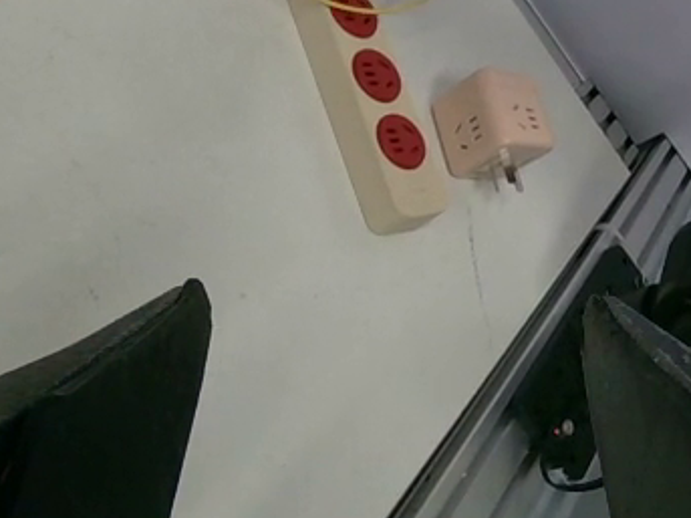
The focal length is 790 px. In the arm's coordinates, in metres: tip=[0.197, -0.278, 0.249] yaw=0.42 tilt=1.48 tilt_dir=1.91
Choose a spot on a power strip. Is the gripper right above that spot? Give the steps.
Power strip: at (395, 174)
Going straight down, the gripper lands at: (20, 506)
Gap right in the picture ≈ 0.148 m
Gap up in the picture ≈ 0.207 m
Picture right, in the arm's axes = (cos(yaw), sin(yaw)) = (cos(0.42), sin(0.42)) = (0.913, 0.408)
Picture up, in the arm's axes = (-sin(yaw), cos(yaw)) = (-0.408, 0.913)
Move = gap right * picture right + gap up * picture up = 0.148 * (0.913, 0.408) + 0.207 * (-0.408, 0.913) = (0.051, 0.249) m
Target = tip + move = (0.197, -0.278) + (0.051, 0.249) = (0.248, -0.029) m
Distance to move = sqrt(0.051^2 + 0.249^2) = 0.254 m
Lined up (within 0.02 m)? 0.254 >= 0.02, so no
